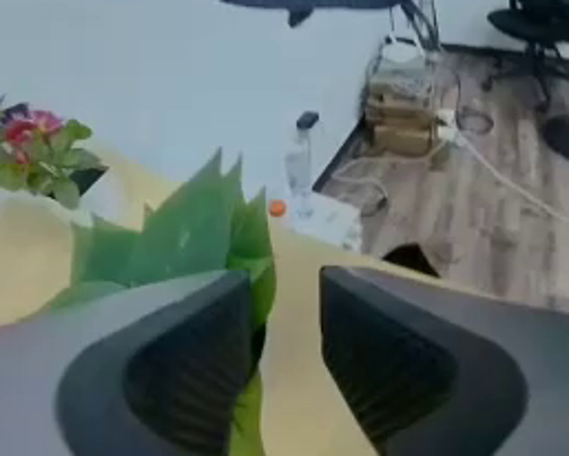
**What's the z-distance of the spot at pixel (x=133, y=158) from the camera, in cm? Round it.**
About 58 cm.

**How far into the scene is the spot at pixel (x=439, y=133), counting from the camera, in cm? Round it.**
About 141 cm.

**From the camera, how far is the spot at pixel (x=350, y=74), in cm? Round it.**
About 130 cm.

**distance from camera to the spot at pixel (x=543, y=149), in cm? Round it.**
About 141 cm.

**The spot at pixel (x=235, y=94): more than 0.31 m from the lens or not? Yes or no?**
Yes.

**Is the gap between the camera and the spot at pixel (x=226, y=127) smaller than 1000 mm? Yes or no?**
Yes.

